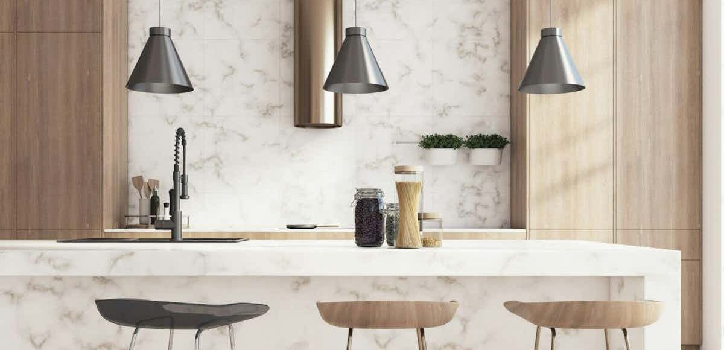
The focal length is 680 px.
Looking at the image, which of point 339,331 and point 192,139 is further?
point 192,139

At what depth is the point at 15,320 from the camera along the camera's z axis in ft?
8.45

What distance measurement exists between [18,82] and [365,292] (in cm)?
280

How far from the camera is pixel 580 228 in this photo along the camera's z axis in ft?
13.8

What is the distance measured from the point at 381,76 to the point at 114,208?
2382 millimetres

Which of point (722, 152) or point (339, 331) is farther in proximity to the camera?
point (722, 152)

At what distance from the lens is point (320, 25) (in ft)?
14.5

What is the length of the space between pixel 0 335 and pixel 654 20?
392 centimetres

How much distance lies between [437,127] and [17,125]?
269 centimetres

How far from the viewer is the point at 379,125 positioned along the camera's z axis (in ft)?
15.4

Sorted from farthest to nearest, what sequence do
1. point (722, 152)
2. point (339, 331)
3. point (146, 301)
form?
1. point (722, 152)
2. point (339, 331)
3. point (146, 301)

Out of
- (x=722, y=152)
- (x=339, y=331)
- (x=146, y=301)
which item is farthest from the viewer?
(x=722, y=152)

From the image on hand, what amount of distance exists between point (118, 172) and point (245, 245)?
2.15 m

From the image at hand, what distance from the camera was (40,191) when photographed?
4160mm

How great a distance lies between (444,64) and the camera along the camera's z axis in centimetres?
471

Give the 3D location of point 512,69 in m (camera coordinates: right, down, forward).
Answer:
(1.03, -0.72, 4.65)

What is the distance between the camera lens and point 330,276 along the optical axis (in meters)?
2.62

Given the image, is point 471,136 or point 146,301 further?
point 471,136

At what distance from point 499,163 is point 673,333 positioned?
224 centimetres

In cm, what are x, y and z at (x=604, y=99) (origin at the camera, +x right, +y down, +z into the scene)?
(150, -46, 421)

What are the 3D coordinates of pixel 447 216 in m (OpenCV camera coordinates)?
(0.59, 0.29, 4.70)

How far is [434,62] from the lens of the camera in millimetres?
4703

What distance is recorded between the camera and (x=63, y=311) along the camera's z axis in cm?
258
